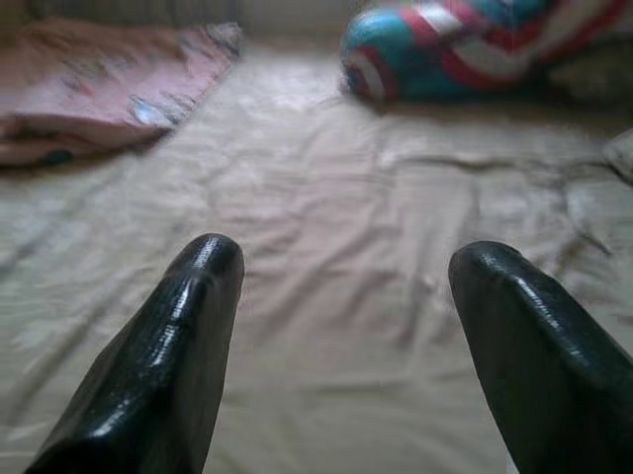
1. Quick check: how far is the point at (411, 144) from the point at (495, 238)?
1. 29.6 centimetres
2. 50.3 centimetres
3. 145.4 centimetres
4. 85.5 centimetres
1.
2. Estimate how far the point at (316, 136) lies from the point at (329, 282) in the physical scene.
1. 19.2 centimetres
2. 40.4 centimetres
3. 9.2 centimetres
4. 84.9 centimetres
2.
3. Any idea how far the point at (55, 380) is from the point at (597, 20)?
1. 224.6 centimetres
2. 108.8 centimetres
2.
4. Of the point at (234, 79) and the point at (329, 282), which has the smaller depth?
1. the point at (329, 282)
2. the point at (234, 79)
1.
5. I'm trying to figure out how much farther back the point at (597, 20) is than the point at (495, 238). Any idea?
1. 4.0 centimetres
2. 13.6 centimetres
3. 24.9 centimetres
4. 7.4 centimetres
3.
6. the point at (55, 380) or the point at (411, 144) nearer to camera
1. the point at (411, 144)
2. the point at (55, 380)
2.
